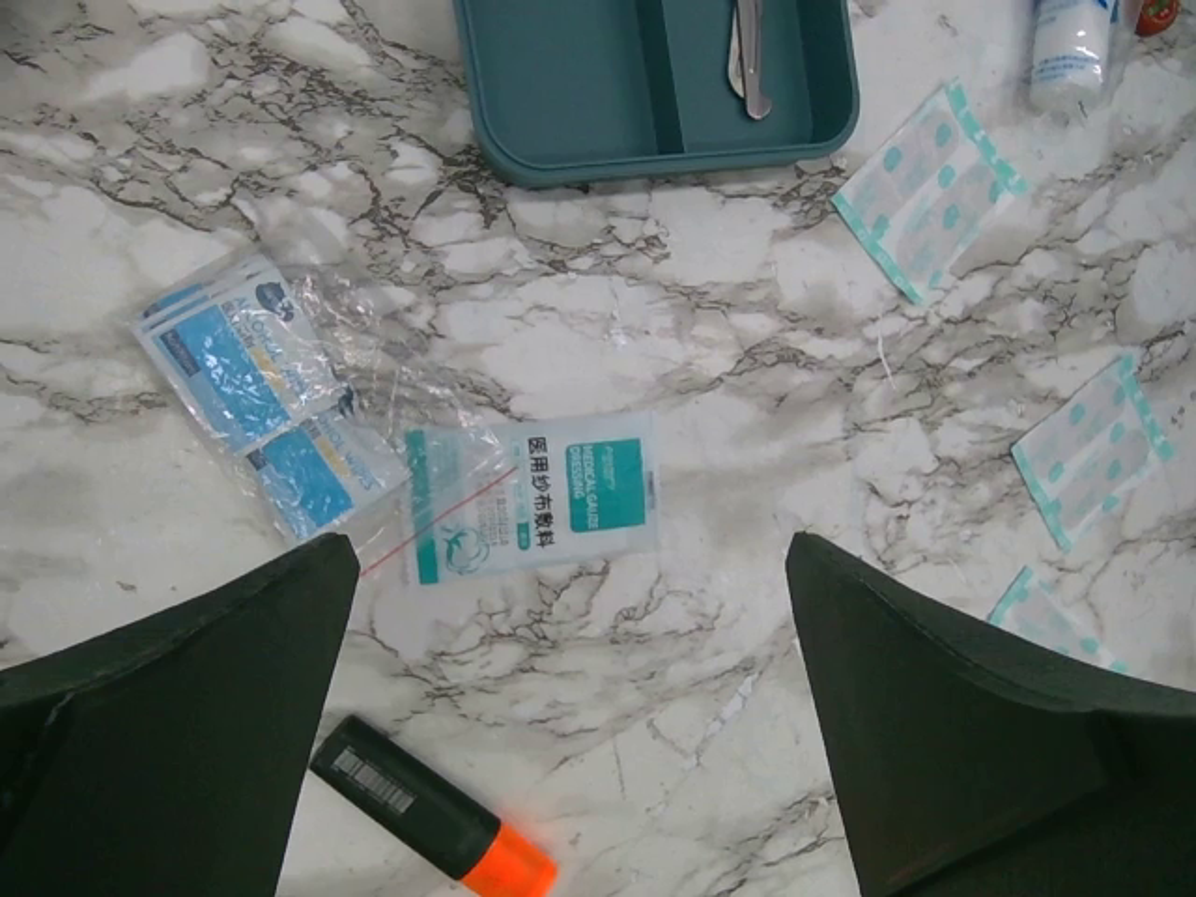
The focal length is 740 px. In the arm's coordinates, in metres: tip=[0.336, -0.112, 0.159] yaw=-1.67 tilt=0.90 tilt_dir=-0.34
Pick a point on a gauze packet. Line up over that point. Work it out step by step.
Gauze packet: pixel (535, 496)
Where the gripper would land: (482, 504)
Offset right in the image: about 0.021 m
Offset up in the image: about 0.002 m
Image right, in the arm's axes = (cos(yaw), sin(yaw)) = (cos(-1.67), sin(-1.67)) = (-0.099, -0.995)
Image up, in the arm's axes = (-sin(yaw), cos(yaw)) = (0.995, -0.099)
Move = offset right * image right + offset up * image up = 0.021 * (-0.099, -0.995) + 0.002 * (0.995, -0.099) = (0.000, -0.021) m
Goal = tip + move = (0.336, -0.112) + (0.000, -0.021) = (0.336, -0.133) m
Distance to move = sqrt(0.000^2 + (-0.021)^2) = 0.021 m
Lined up before moving (within 0.02 m)? 0.021 >= 0.02, so no
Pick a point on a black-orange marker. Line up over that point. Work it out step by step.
Black-orange marker: pixel (432, 813)
Where the gripper would land: (482, 504)
Offset right in the image: about -0.021 m
Offset up in the image: about -0.116 m
Image right, in the arm's axes = (cos(yaw), sin(yaw)) = (cos(-1.67), sin(-1.67)) = (-0.099, -0.995)
Image up, in the arm's axes = (-sin(yaw), cos(yaw)) = (0.995, -0.099)
Move = offset right * image right + offset up * image up = -0.021 * (-0.099, -0.995) + (-0.116) * (0.995, -0.099) = (-0.113, 0.032) m
Goal = tip + move = (0.336, -0.112) + (-0.113, 0.032) = (0.223, -0.080) m
Distance to move = sqrt((-0.113)^2 + 0.032^2) = 0.117 m
Lined up before moving (within 0.02 m)? 0.117 >= 0.02, so no
